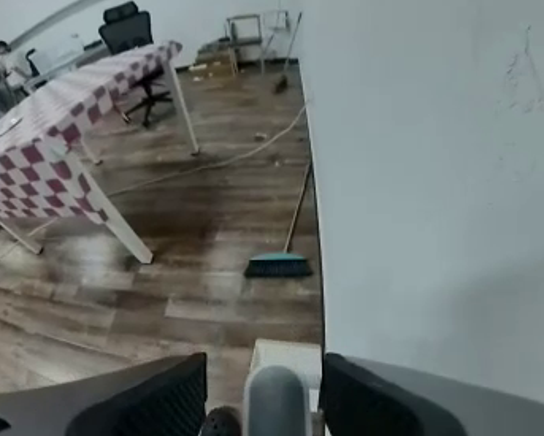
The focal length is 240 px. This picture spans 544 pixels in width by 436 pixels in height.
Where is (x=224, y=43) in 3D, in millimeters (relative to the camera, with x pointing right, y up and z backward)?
(-554, 2123, -2564)

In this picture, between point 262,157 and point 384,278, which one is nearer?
point 384,278

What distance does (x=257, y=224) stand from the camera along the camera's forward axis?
119.6 cm

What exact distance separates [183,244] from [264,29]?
2.851 metres

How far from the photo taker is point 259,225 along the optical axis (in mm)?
1188

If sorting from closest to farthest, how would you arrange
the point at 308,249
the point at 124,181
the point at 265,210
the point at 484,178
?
1. the point at 484,178
2. the point at 308,249
3. the point at 265,210
4. the point at 124,181

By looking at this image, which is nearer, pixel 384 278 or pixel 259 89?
pixel 384 278

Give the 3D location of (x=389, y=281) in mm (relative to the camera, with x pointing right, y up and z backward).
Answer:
(178, -94, -335)

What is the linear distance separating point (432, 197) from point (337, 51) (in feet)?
2.153

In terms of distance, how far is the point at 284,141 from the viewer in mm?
1662

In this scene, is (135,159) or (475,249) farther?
(135,159)

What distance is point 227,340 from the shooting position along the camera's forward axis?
838mm

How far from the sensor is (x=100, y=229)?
4.112ft

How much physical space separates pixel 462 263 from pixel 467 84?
0.509 ft

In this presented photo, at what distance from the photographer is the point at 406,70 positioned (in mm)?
267

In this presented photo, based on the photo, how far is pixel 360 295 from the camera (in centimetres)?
47.7

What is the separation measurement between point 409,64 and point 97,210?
880 millimetres

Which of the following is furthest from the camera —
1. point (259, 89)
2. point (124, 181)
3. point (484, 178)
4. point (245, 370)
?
point (259, 89)

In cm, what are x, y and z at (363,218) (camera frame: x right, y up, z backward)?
(18.9, 0.2, -47.8)

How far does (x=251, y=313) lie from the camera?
90.6 centimetres

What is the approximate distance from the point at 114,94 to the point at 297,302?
1.075m

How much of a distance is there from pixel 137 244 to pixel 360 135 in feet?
3.234

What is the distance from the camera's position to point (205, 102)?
2.251 m
